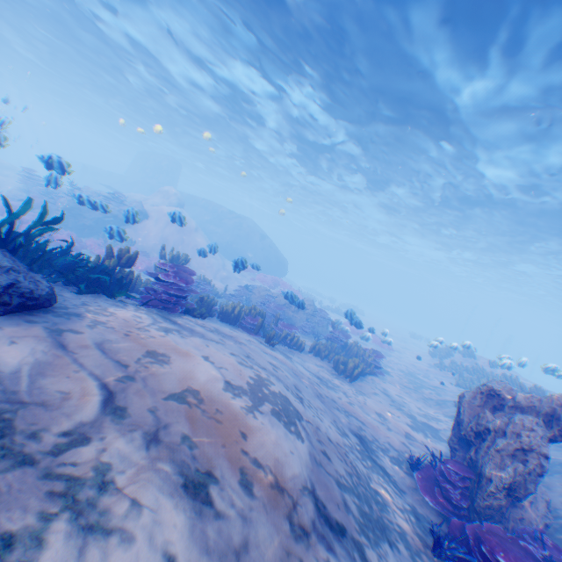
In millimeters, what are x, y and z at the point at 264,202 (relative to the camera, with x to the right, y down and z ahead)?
(-3303, -15977, 57125)

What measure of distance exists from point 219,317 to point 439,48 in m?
12.8

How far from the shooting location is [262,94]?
18.0m

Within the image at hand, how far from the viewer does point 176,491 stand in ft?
6.77

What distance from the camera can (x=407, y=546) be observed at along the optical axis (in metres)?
3.93

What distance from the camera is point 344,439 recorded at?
5.52 metres

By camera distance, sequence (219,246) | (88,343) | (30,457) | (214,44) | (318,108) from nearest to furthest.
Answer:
(30,457) < (88,343) < (214,44) < (318,108) < (219,246)

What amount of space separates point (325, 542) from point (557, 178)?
66.9 feet

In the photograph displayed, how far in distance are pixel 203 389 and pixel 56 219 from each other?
4573 millimetres

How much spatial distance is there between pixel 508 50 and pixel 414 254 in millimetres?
43464

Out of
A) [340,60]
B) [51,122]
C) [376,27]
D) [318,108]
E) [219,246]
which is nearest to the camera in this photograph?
[376,27]

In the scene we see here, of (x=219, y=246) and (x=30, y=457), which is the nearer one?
(x=30, y=457)

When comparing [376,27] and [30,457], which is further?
[376,27]

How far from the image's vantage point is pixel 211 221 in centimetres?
3231

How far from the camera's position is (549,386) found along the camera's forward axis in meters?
46.2

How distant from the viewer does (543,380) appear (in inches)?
2175

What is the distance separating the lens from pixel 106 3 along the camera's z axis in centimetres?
1520

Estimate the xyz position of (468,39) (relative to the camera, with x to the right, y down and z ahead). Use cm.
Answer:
(640, -826, 959)

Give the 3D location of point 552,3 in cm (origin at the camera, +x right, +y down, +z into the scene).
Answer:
(750, -767, 776)

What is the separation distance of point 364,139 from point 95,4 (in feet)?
56.5

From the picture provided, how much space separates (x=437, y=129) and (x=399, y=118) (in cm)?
208

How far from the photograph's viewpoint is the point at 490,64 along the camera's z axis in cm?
1017

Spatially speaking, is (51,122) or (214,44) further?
(51,122)
